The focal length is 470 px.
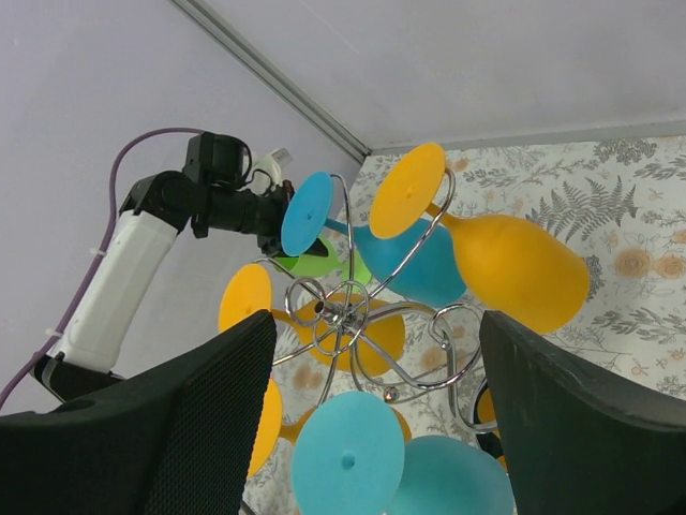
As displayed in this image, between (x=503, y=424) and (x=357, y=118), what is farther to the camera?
(x=357, y=118)

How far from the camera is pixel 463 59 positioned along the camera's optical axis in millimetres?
645

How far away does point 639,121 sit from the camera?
591 millimetres

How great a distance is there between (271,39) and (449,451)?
74.5 cm

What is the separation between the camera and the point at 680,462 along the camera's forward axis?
4.8cm

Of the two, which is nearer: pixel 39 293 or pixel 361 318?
pixel 361 318

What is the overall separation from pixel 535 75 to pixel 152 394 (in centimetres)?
66.2

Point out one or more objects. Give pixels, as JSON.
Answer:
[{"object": "silver wire wine glass rack", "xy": [334, 313]}]

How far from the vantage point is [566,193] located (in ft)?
2.039

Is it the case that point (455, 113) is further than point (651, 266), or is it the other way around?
point (455, 113)

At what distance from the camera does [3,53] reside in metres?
0.682

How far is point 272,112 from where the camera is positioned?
929mm

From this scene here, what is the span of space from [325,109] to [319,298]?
27.85 inches

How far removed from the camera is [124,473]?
66mm

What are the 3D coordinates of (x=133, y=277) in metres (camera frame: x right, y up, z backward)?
(-0.237, -0.023, -0.545)

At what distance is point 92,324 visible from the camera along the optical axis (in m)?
0.524

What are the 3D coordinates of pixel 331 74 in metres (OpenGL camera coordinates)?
(-0.018, 0.325, -0.830)

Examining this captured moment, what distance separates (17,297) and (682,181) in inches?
36.19
